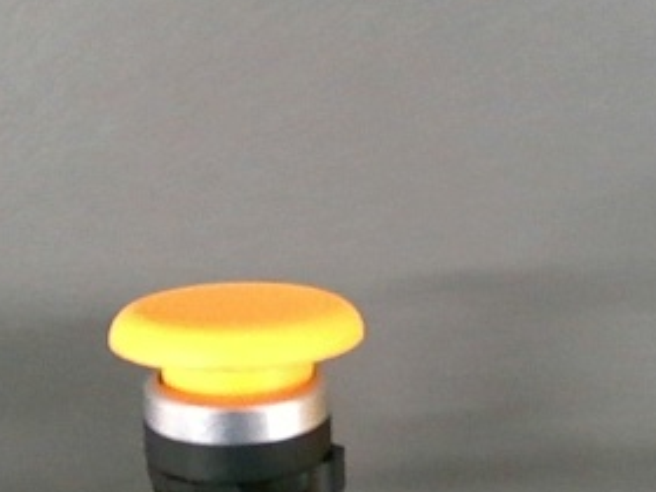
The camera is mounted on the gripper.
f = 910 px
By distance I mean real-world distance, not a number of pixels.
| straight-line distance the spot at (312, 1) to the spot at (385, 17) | 0.018 metres |
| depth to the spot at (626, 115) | 0.216 metres |
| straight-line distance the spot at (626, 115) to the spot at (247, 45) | 0.092 metres |
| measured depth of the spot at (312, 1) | 0.217 metres |
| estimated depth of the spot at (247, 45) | 0.220 metres |
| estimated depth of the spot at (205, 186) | 0.227 metres |
